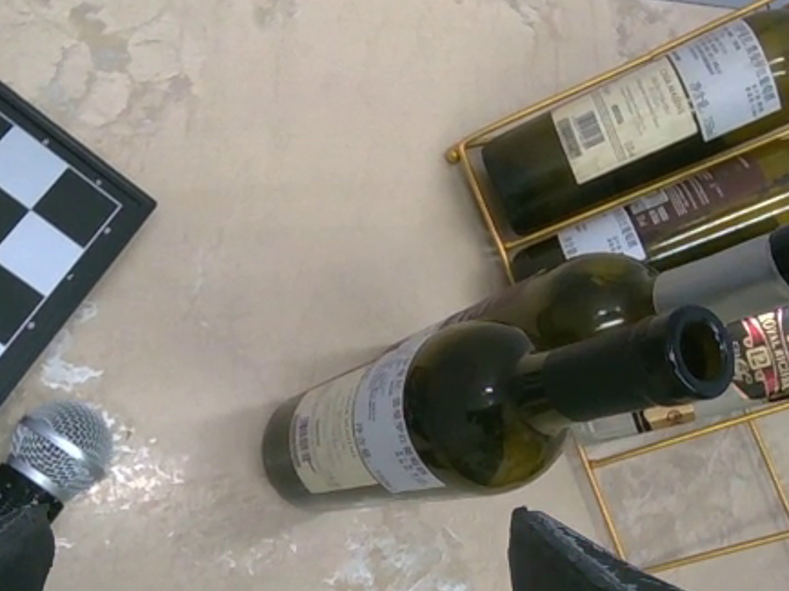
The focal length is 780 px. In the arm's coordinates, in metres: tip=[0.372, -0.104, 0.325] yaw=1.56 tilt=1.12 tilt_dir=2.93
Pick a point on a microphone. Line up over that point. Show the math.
Microphone: pixel (60, 440)
Spot straight below the gripper: (79, 560)
Gap right in the image ≈ -0.020 m
Gap up in the image ≈ 0.057 m
Image right, in the arm's axes = (cos(yaw), sin(yaw)) = (cos(1.56), sin(1.56)) = (0.011, 1.000)
Image up, in the arm's axes = (-sin(yaw), cos(yaw)) = (-1.000, 0.011)
Move = gap right * image right + gap up * image up = -0.020 * (0.011, 1.000) + 0.057 * (-1.000, 0.011) = (-0.057, -0.019) m
Target = tip + move = (0.372, -0.104) + (-0.057, -0.019) = (0.315, -0.123) m
Length of the move = sqrt((-0.057)^2 + (-0.019)^2) = 0.060 m
Already lined up (within 0.02 m)? 0.060 >= 0.02, so no
